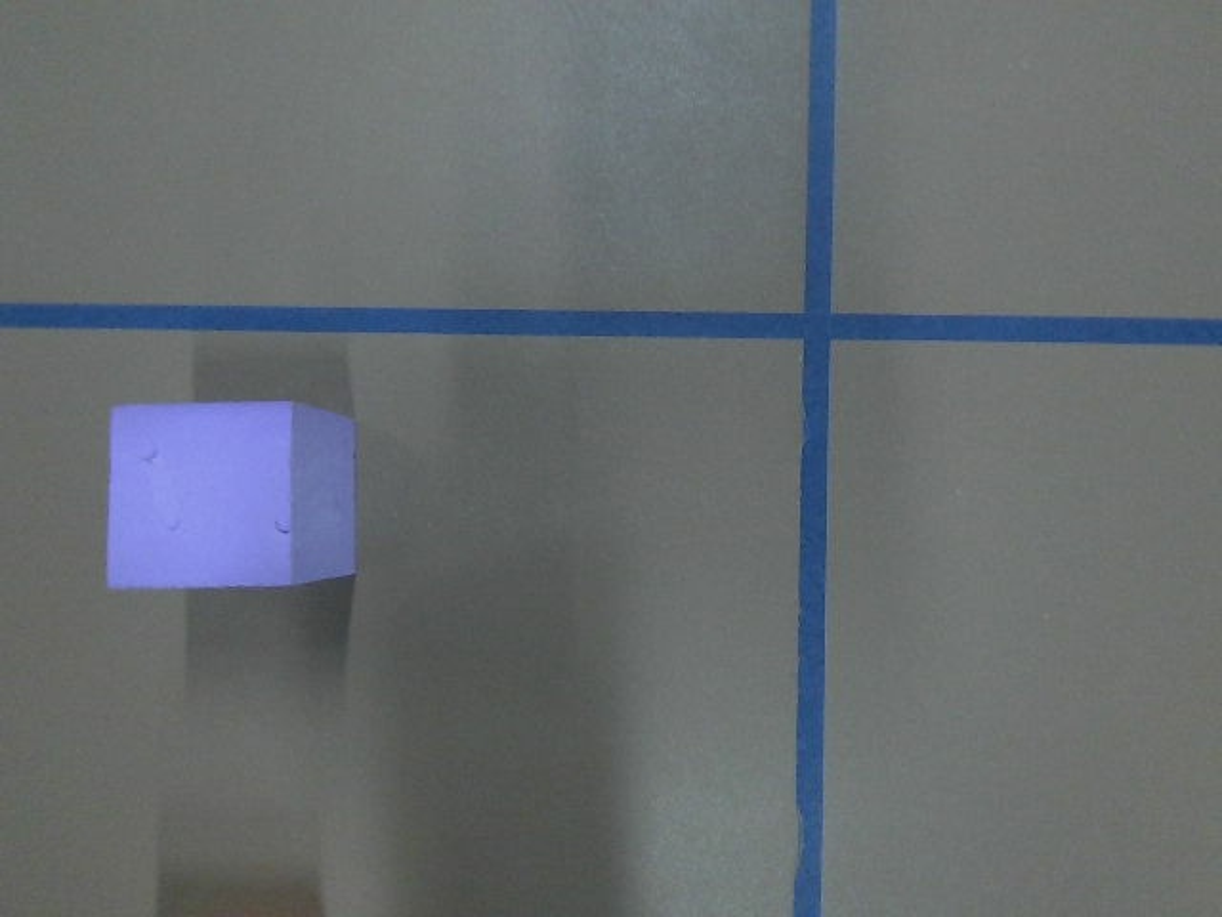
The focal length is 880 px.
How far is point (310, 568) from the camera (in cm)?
27.0
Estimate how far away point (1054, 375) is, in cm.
31.4
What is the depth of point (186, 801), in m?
0.31
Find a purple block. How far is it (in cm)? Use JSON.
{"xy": [231, 491], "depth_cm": 25.3}
